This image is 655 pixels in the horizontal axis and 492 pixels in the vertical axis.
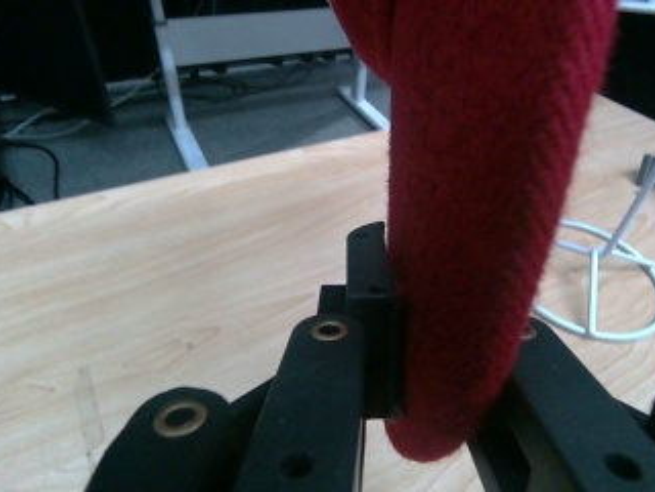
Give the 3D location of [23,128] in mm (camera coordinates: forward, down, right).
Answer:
(1661, -423, -1088)

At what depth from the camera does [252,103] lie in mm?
1885

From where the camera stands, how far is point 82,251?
1.178 ft

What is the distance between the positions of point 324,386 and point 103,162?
1668mm

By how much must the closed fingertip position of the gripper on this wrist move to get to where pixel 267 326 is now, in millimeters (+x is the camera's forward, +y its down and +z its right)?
(199, 54, -58)

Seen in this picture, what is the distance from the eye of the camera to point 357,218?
1.321ft

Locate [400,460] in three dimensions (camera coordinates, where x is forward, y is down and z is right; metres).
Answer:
(0.244, 0.119, 0.041)

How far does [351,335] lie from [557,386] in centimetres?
3.2

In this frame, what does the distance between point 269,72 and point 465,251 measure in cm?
223.2

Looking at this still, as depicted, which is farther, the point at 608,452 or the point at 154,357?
the point at 154,357

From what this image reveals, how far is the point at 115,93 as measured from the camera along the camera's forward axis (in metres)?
1.861

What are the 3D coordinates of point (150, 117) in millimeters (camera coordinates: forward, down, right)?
(1760, -494, -680)

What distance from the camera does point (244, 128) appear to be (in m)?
1.740

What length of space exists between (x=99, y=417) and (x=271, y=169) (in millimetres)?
272

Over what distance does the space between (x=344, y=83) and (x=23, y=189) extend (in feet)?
4.396

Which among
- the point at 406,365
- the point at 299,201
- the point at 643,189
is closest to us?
the point at 406,365

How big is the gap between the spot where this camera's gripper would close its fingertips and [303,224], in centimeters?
28.6

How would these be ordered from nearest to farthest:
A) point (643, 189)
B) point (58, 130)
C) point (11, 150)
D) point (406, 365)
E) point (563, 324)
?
point (406, 365) < point (643, 189) < point (563, 324) < point (11, 150) < point (58, 130)

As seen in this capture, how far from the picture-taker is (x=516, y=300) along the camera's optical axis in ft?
0.196

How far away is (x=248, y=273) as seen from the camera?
1.137 ft

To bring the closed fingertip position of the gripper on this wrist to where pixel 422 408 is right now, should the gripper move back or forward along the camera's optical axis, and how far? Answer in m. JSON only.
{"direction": "back", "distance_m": 0.032}

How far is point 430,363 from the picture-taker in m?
0.074

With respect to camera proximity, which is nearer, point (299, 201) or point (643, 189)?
point (643, 189)

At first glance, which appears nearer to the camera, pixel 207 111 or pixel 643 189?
pixel 643 189

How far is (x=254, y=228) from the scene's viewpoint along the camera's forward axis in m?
0.386

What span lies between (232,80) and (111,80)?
49.1cm

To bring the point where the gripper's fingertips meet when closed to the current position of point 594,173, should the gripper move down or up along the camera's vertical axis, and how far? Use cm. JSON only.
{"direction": "up", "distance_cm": 8.4}
